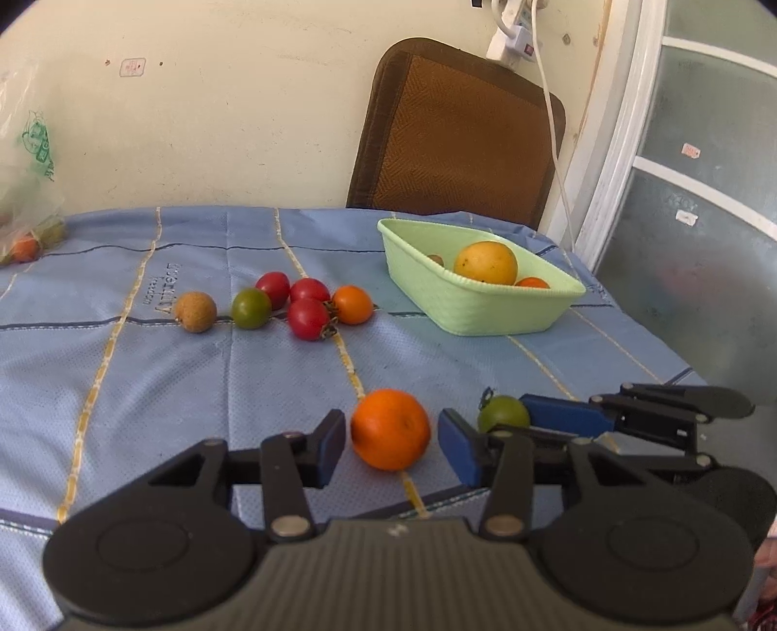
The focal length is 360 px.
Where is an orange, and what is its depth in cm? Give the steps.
Location: (389, 423)
Endpoints: (361, 401), (418, 458)
Apparent size = sqrt((418 - 361)**2 + (458 - 401)**2) = 81 px
Real size ~ 3.5 cm
Depth = focal length * real size / apparent size = 360 * 3.5 / 81 = 15.6 cm
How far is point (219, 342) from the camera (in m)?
0.21
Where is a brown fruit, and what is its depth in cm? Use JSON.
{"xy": [195, 307], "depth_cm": 20.4}
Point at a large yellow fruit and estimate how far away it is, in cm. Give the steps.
Location: (486, 261)
Endpoints: (457, 255), (517, 267)
Apparent size = sqrt((517 - 457)**2 + (267 - 255)**2) = 61 px
Real size ~ 5.8 cm
Depth = focal length * real size / apparent size = 360 * 5.8 / 61 = 34.2 cm
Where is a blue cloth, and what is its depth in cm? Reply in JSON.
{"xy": [174, 389], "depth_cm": 16.8}
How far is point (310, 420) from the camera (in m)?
0.18
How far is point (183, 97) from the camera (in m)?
0.31
